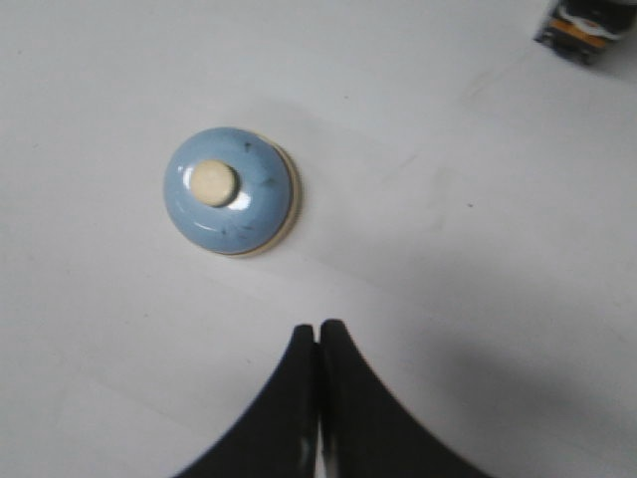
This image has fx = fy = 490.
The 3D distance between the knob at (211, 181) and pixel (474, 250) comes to 13 centimetres.
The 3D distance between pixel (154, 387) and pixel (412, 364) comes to 13 centimetres.
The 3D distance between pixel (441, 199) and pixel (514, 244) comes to 4 centimetres.
